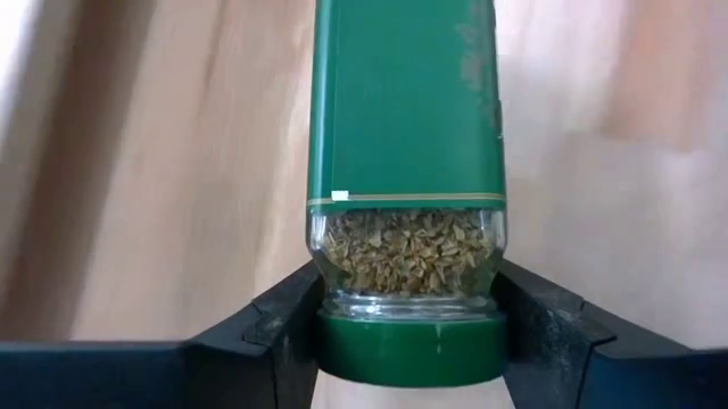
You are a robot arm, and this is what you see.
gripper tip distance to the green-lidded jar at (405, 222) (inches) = 1.4
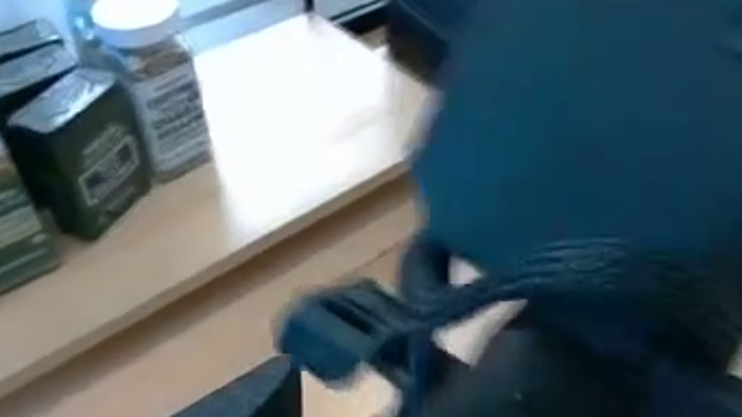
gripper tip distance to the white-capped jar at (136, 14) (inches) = 14.0
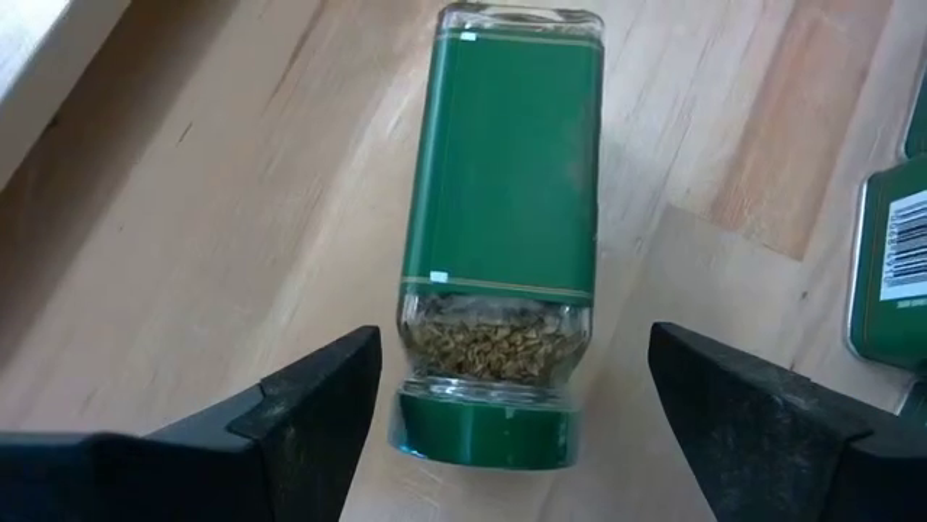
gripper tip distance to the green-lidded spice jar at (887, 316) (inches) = 3.9
